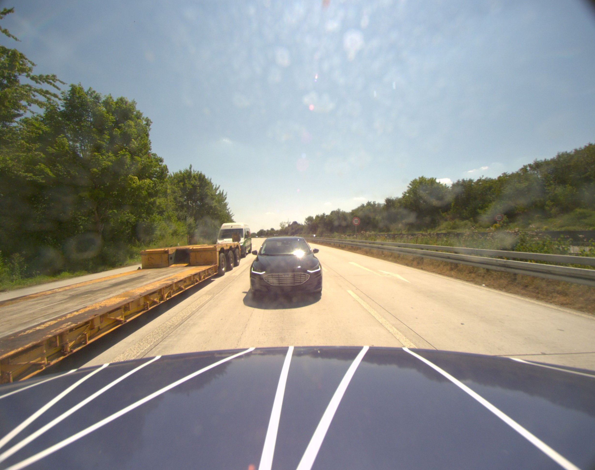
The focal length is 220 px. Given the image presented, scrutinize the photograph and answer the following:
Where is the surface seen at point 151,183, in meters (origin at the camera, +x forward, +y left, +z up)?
(16.15, 10.85, 3.83)

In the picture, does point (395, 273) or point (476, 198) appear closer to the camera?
point (395, 273)

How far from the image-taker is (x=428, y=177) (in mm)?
38829

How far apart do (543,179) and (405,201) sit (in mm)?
18571

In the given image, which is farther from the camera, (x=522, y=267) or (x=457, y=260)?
(x=457, y=260)

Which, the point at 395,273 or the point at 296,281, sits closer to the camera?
the point at 296,281

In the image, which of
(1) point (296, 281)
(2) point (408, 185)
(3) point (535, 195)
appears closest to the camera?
(1) point (296, 281)

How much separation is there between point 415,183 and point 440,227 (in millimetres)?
11136

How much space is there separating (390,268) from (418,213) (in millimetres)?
32457

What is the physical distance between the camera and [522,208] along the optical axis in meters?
22.1

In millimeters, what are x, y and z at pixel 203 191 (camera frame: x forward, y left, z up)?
(36341, 15689, 7195)

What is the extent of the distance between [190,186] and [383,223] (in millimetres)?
36675

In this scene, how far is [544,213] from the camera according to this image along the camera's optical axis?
2017 centimetres

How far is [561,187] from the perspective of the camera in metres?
19.0

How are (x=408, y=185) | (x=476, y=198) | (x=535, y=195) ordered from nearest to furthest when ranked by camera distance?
1. (x=535, y=195)
2. (x=476, y=198)
3. (x=408, y=185)

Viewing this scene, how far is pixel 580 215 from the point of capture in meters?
17.1

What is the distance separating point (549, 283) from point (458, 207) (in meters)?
30.1

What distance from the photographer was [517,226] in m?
21.0

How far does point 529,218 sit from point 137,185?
3184cm

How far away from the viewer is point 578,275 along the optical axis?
5090 millimetres

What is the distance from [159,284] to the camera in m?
5.41

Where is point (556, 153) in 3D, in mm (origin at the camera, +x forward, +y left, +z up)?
(20643, -23322, 7330)

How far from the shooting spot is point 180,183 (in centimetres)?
3325
